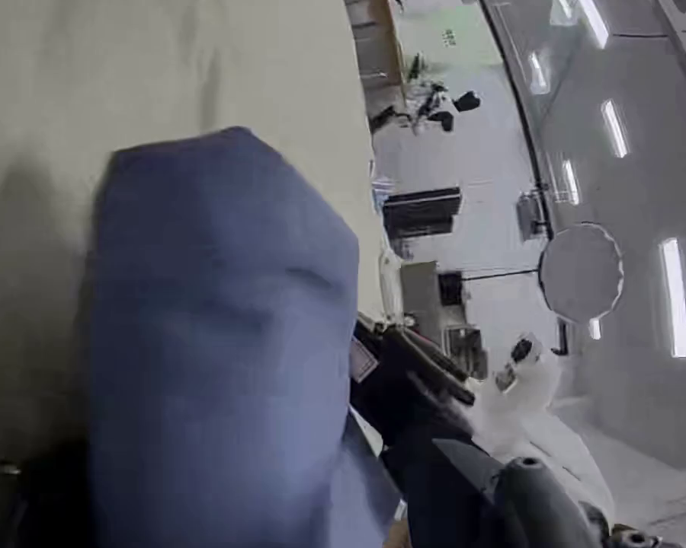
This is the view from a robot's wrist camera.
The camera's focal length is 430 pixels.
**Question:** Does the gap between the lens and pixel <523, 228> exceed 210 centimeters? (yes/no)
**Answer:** Yes.

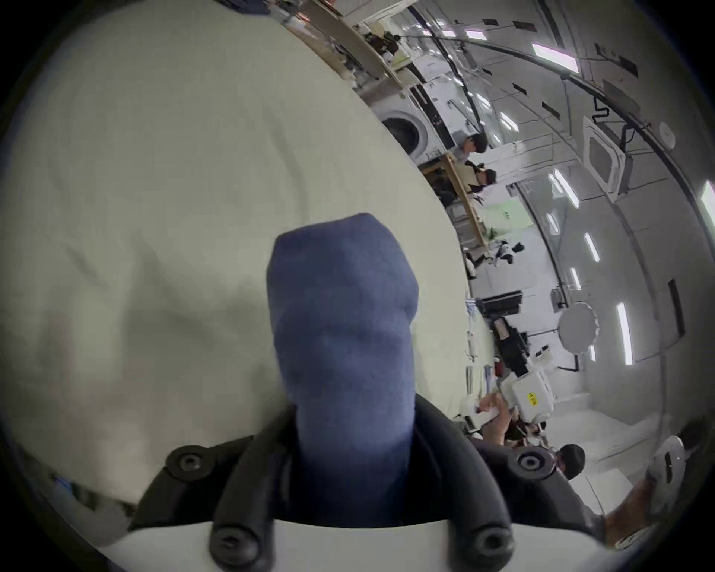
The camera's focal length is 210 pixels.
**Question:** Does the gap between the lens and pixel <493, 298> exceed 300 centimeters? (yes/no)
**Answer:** Yes.

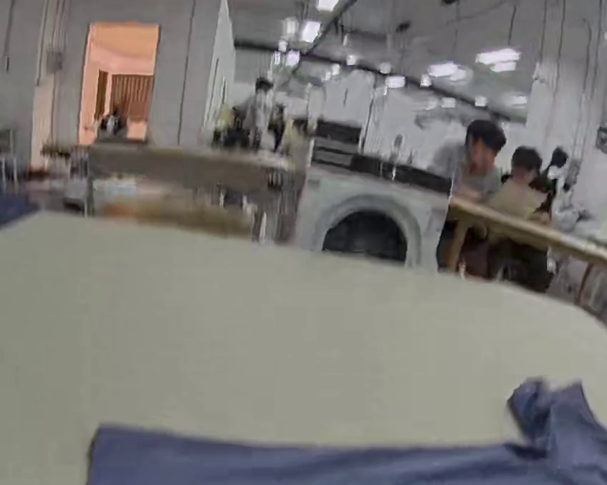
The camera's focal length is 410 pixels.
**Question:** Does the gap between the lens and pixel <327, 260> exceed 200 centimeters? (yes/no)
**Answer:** No.

